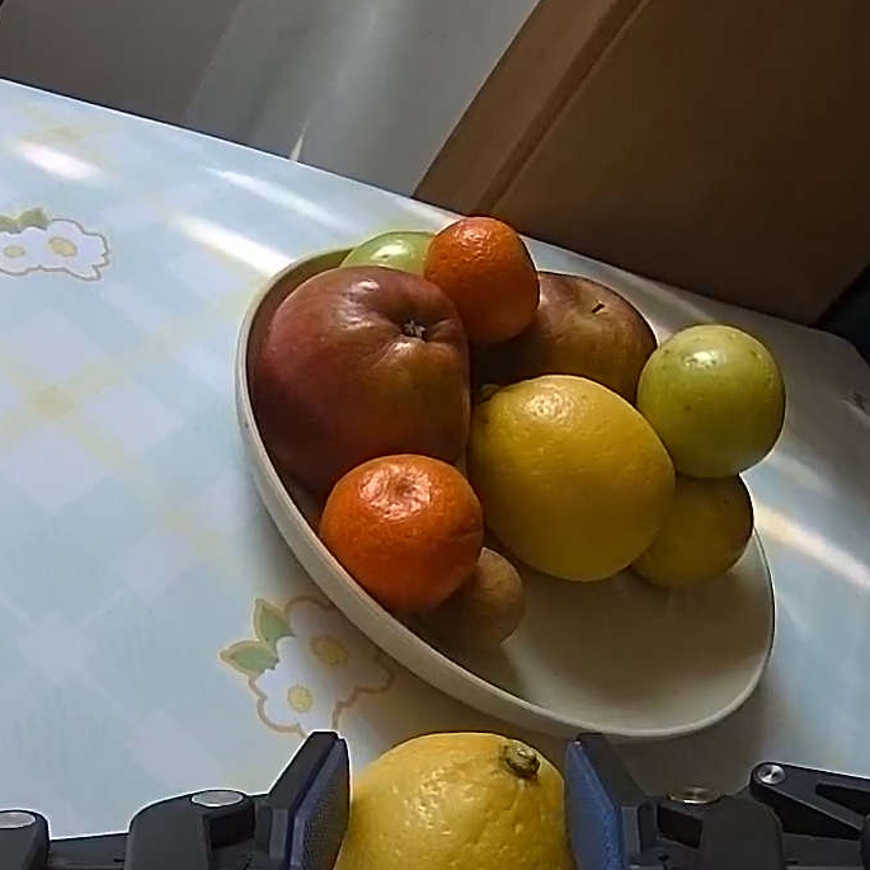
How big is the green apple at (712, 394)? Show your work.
Actual size: about 4.6 cm
Edges: (675, 334), (756, 463)
Size in pixels = sqrt((756 - 675)^2 + (463 - 334)^2) = 152 px
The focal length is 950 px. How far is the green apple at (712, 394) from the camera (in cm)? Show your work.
Depth = focal length * actual size / size in pixels = 950 * 4.6 / 152 = 28.8 cm
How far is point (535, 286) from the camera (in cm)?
27.8
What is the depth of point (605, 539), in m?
0.266
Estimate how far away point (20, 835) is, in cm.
9.0
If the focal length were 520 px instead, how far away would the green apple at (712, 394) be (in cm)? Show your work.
Depth = focal length * actual size / size in pixels = 520 * 4.6 / 152 = 15.7 cm
